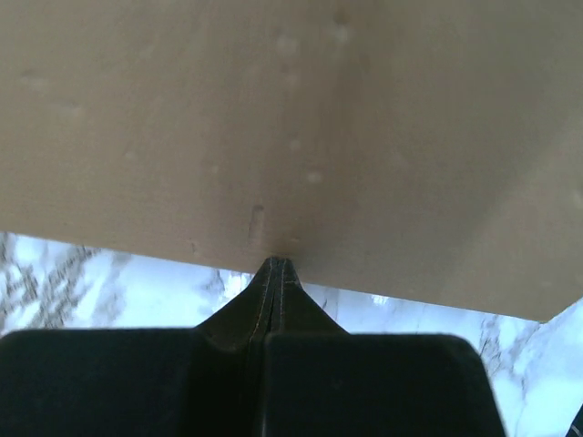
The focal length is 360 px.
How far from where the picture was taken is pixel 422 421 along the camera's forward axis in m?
0.028

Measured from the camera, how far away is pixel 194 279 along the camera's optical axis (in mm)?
204

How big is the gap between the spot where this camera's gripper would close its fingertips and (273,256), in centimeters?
0.5

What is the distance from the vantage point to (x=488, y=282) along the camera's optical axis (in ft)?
0.493

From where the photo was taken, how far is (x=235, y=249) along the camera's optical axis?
0.147m

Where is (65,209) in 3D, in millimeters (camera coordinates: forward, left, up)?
(139, 90, 5)

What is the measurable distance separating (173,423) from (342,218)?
10.5cm

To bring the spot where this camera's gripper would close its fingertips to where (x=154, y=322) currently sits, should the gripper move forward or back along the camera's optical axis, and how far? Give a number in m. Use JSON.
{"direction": "forward", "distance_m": 0.059}

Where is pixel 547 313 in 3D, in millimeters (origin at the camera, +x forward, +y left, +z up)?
(163, -117, -42)

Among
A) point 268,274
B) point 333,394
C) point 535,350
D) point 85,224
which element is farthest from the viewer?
point 535,350

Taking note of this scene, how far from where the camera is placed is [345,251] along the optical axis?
144 millimetres

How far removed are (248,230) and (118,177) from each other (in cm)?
5.0

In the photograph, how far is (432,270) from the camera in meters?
0.148

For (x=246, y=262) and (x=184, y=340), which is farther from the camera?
(x=246, y=262)

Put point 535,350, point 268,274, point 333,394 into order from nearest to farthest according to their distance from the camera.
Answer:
point 333,394
point 268,274
point 535,350

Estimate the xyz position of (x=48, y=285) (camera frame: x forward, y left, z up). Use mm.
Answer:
(210, 146, -37)

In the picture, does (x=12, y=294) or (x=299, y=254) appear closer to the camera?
(x=299, y=254)

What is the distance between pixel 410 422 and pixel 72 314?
0.235m

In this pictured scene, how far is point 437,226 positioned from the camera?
13.0 centimetres

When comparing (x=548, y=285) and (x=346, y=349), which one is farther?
(x=548, y=285)

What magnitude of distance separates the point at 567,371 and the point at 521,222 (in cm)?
13.1

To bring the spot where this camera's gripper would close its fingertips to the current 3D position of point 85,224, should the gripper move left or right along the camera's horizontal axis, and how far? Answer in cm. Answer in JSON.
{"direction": "left", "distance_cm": 7.8}

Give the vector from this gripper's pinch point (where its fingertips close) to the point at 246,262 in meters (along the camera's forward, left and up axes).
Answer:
(0.003, 0.014, 0.002)

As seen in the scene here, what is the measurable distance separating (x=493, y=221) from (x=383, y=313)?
92 millimetres

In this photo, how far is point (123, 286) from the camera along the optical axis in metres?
0.207

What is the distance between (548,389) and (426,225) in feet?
0.491

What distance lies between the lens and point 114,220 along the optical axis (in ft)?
0.463
